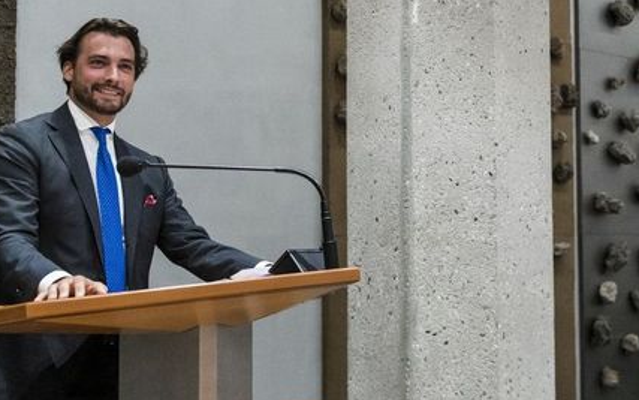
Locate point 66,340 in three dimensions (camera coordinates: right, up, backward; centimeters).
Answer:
(-49, -28, -197)

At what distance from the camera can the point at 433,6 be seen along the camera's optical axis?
2840 millimetres

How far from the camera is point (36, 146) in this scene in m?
2.11

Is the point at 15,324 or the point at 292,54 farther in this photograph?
the point at 292,54

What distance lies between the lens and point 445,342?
9.12ft

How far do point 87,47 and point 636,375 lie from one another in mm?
4693

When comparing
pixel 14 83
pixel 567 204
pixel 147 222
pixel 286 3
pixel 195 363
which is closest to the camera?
pixel 195 363

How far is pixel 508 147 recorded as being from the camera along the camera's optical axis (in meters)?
2.86

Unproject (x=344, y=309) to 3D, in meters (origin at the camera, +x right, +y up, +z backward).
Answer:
(0.12, -0.50, -4.44)

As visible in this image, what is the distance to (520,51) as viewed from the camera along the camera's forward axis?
2.92m

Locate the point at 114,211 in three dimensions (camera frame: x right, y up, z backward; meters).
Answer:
(-0.44, -0.03, -2.18)

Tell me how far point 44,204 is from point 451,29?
1298 millimetres

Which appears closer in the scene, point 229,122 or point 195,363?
point 195,363

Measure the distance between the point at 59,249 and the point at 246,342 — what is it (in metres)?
0.52

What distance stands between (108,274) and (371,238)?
100 centimetres

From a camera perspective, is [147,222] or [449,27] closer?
[147,222]

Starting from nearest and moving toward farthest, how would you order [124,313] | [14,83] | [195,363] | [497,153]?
1. [124,313]
2. [195,363]
3. [497,153]
4. [14,83]

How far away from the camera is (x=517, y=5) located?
2.92 meters

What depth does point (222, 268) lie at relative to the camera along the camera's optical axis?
7.24ft

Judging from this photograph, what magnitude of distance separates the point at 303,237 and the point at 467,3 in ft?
5.91

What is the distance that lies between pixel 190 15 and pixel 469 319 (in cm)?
200

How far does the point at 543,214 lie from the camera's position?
2.95 m

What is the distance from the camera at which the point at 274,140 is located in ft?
14.2
